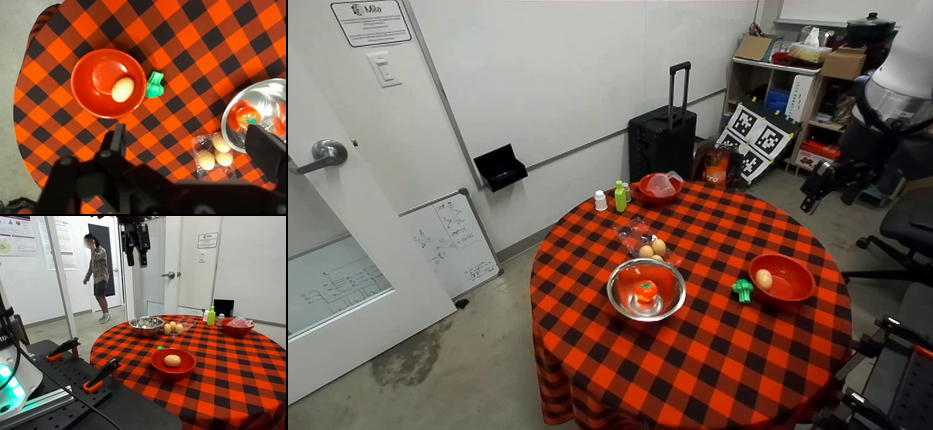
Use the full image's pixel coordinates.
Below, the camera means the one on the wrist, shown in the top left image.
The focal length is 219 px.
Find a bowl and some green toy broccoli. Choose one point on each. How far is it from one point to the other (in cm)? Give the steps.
Bowl: pixel (83, 85), depth ≈ 50.9 cm
Green toy broccoli: pixel (155, 85), depth ≈ 48.7 cm
Gap across the image ≈ 16.5 cm
Depth gap = 50.9 − 48.7 = 2.2 cm
Total distance = √(gap across the image² + depth gap²) = √(16.5² + 2.2²) = 16.6 cm
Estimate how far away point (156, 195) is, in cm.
8.1
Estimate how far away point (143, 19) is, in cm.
47.0
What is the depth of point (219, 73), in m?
0.528
